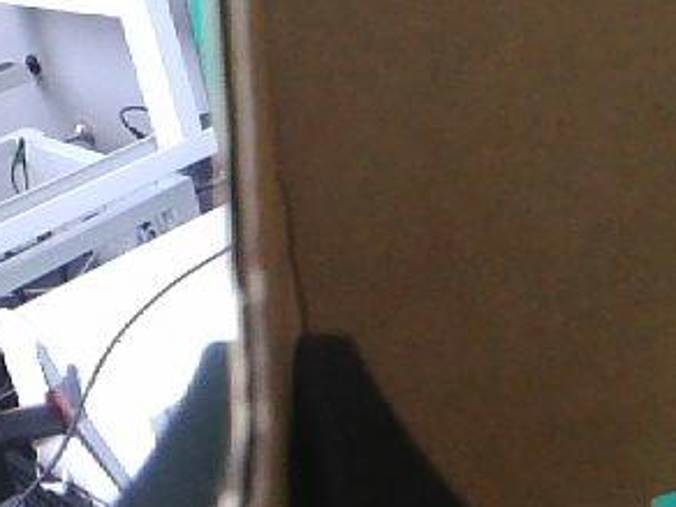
<question>The surface at column 181, row 468 to the surface at column 346, row 464, how far?
Options: 13.4 cm | 6.1 cm | 2.8 cm | 1.3 cm</question>
<answer>1.3 cm</answer>
<question>I want to know how far the surface at column 332, row 473 is from the camera.
Options: 14.0 cm | 5.9 cm | 9.1 cm</question>
<answer>9.1 cm</answer>
<question>Could you estimate how far the surface at column 313, row 436 is from the camera?
Options: 2.4 cm | 4.8 cm | 9.8 cm</question>
<answer>9.8 cm</answer>
<question>What's the length of the vector from the surface at column 313, row 436 to the surface at column 332, row 473 in centimeters?</question>
<answer>0.7 cm.</answer>
<question>What's the range from the camera to the surface at column 181, row 468?
Options: 91.9 cm | 19.8 cm | 42.6 cm | 9.2 cm</question>
<answer>9.2 cm</answer>
<question>depth from camera for the surface at column 346, row 464
Options: 9.3 cm | 14.9 cm</question>
<answer>9.3 cm</answer>
